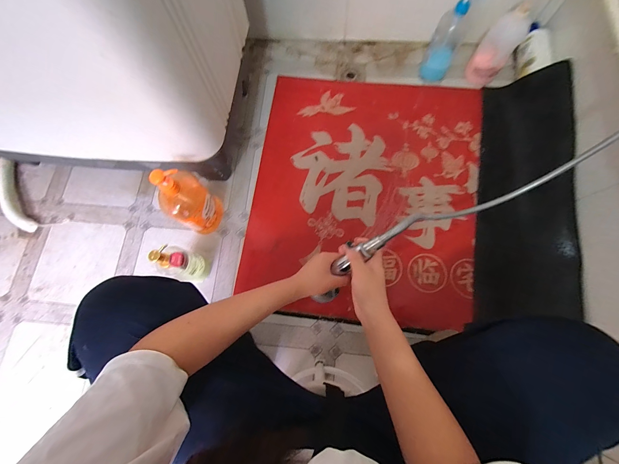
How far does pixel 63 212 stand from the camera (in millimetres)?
833

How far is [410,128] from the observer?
0.858 m

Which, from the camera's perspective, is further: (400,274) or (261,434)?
(400,274)

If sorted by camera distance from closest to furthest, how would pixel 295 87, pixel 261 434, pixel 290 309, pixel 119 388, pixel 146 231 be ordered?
pixel 119 388
pixel 261 434
pixel 290 309
pixel 146 231
pixel 295 87

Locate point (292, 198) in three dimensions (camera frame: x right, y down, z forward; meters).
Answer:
(-0.054, -0.103, 0.806)

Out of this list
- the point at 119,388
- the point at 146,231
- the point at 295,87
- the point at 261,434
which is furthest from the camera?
the point at 295,87

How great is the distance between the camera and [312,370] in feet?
2.059

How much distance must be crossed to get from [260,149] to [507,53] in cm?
81.5

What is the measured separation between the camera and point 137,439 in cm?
21.9

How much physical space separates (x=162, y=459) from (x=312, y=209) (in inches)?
25.42

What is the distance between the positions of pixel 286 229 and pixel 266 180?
0.172m

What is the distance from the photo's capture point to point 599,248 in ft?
2.102

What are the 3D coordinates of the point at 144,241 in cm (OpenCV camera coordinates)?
(-50.1, 2.8, 78.8)

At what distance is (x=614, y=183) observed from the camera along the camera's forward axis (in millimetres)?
612

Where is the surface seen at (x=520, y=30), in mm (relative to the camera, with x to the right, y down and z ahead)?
(609, -580, 749)

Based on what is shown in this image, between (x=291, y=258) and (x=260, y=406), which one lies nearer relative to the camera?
(x=260, y=406)

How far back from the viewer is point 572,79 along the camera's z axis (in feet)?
2.434

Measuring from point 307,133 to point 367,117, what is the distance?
0.692 feet

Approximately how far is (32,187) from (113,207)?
27.7 centimetres

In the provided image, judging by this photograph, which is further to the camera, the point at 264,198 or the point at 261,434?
the point at 264,198

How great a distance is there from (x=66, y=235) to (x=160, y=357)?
785mm

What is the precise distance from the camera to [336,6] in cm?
87.5

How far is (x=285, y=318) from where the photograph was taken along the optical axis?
717 millimetres
